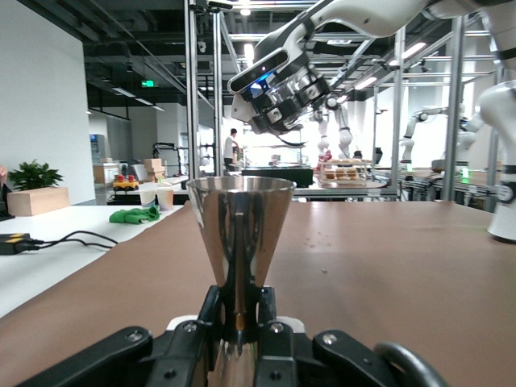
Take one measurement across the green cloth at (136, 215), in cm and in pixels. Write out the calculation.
Actual size ≈ 17.1 cm
Edges: (109, 218), (159, 213)
Apparent size = √((159 - 109)² + (218 - 213)²) = 50 px
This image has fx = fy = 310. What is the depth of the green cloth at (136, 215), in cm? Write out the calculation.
Distance = focal length × actual size / apparent size = 310 × 17.1 / 50 = 106.0 cm
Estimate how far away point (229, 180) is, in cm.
15.5
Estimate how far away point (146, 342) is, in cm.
10.9
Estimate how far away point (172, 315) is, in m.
0.428
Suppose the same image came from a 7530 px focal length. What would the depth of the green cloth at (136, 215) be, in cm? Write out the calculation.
Distance = focal length × actual size / apparent size = 7530 × 17.1 / 50 = 2575.3 cm
